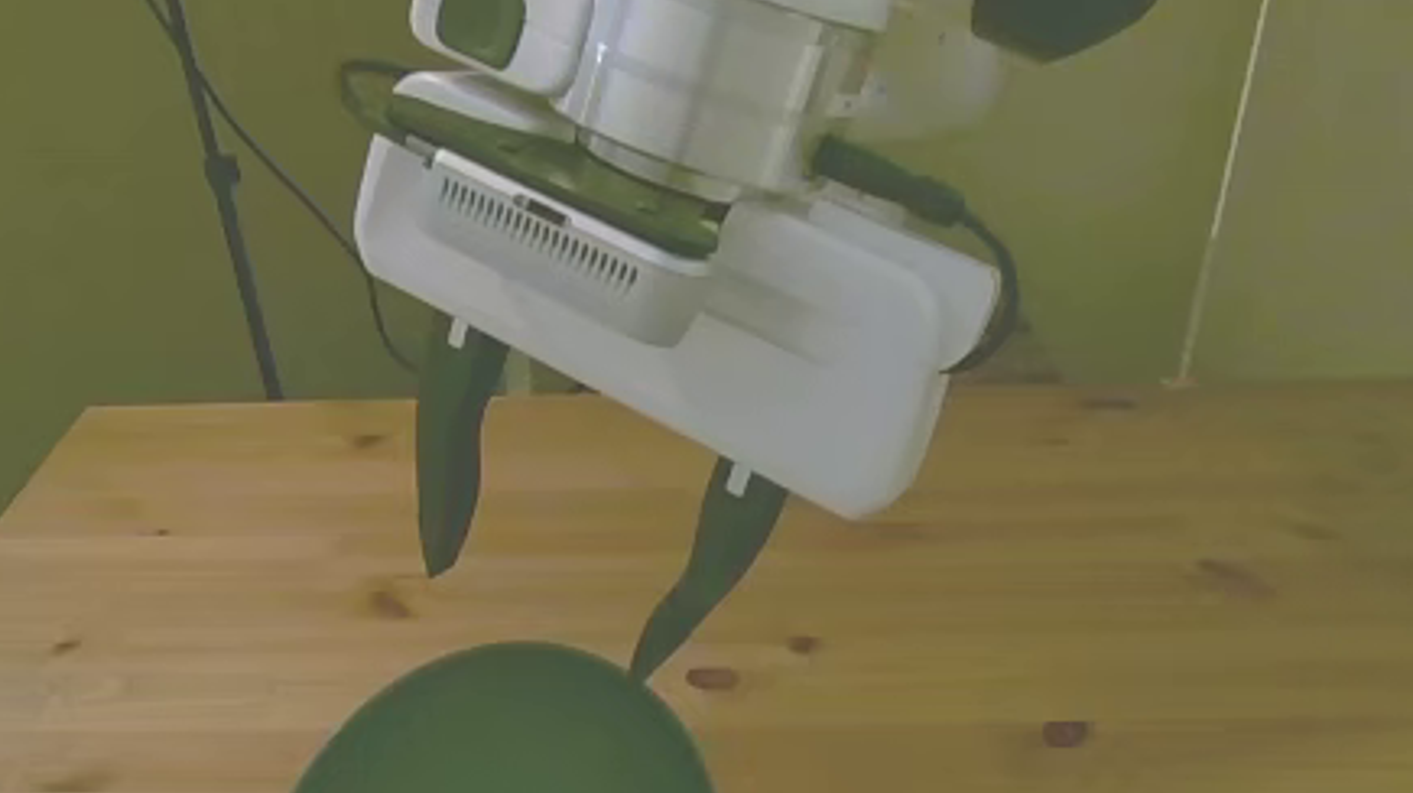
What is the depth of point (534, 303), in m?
0.393
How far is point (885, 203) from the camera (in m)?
0.349
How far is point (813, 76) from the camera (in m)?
0.333
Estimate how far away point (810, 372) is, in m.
0.356
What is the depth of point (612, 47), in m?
0.332
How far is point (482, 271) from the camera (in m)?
0.399
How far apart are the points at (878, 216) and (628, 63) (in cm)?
8.0
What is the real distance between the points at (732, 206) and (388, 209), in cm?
12.2
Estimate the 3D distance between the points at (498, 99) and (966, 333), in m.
0.151
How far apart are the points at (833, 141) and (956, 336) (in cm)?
6.4
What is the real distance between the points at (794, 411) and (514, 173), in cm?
11.5
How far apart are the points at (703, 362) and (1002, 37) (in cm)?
15.5
